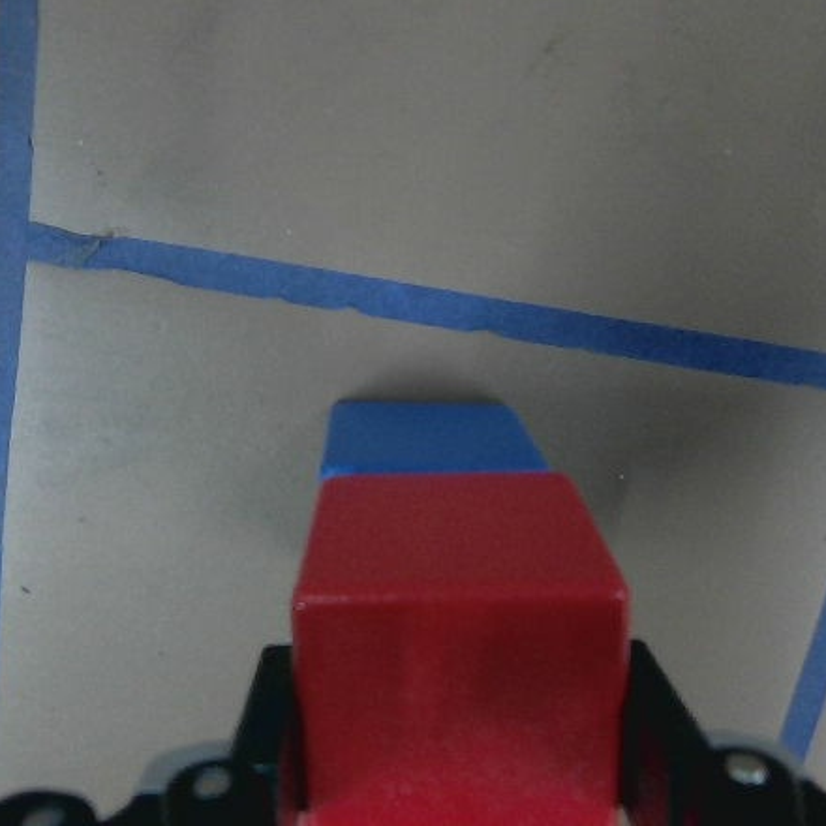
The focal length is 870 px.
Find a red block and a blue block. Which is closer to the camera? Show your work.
Red block: pixel (460, 614), depth ≈ 12.5 cm
Blue block: pixel (376, 436), depth ≈ 20.2 cm
Depths: 12.5 < 20.2
Closer to the camera: red block
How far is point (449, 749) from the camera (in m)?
0.128
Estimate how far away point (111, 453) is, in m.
0.231
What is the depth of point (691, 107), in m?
0.214
